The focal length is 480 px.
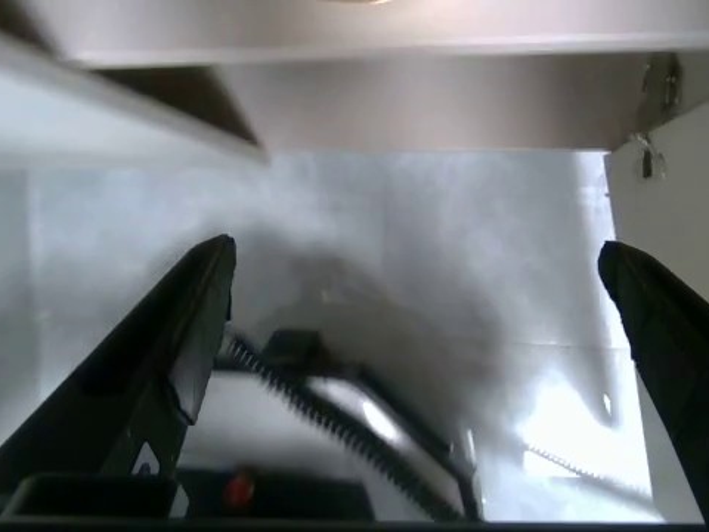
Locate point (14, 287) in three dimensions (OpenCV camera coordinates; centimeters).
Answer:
(-51.6, 3.3, 76.8)

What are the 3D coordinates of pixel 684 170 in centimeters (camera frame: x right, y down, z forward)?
(25.4, -7.4, 35.7)

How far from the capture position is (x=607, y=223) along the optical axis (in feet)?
1.904

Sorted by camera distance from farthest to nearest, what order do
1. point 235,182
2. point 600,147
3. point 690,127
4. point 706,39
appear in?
point 235,182, point 600,147, point 690,127, point 706,39

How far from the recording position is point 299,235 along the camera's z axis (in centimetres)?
66.4

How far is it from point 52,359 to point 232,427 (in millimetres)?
473

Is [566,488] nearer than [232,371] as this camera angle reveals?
No

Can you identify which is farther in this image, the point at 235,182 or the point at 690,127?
the point at 235,182

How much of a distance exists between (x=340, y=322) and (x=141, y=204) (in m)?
0.332

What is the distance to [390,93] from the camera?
52.2 cm

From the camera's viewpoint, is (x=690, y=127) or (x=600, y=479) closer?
(x=690, y=127)

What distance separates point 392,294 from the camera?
0.651m

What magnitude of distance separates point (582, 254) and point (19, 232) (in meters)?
0.812

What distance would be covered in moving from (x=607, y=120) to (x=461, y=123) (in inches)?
5.82

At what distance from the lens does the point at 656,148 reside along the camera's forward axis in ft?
1.316

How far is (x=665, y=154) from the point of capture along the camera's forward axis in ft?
1.260

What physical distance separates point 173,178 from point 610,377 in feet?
2.124

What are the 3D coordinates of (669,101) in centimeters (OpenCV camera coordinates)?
(26.2, -13.7, 38.7)

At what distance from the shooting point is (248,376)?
45.8 centimetres

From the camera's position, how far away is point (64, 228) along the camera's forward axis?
75.5cm

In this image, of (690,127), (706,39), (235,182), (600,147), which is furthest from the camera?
(235,182)

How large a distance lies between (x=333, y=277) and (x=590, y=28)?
484mm

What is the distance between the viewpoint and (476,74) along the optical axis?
49.9cm
